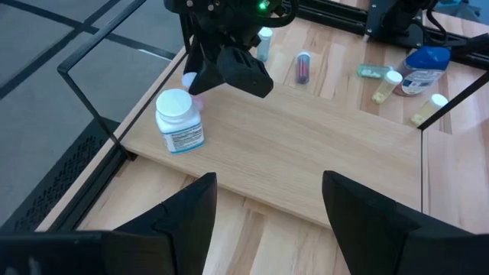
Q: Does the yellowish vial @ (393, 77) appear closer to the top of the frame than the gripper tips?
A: yes
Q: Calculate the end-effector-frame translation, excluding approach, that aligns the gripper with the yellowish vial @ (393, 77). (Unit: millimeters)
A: right by 237 millimeters, up by 13 millimeters
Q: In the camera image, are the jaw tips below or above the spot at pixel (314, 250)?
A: above
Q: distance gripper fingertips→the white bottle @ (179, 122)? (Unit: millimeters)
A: 189 millimeters
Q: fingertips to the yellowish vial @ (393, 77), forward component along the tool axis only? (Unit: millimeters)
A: 333 millimeters
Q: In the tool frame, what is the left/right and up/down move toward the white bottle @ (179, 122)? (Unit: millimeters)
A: left by 86 millimeters, down by 20 millimeters
